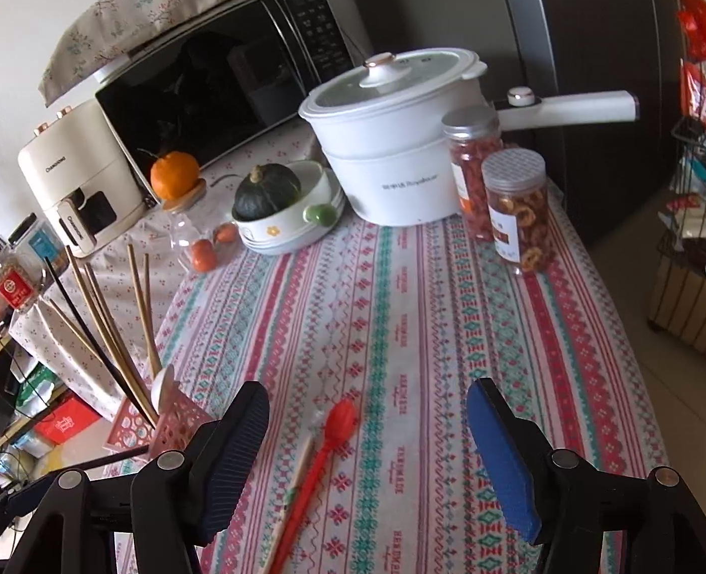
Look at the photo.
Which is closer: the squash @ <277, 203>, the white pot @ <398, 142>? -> It's the white pot.
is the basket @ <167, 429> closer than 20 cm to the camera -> No
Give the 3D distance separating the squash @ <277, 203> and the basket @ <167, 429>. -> Close to 33.6 cm.
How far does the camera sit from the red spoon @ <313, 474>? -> 28.7 cm or so.
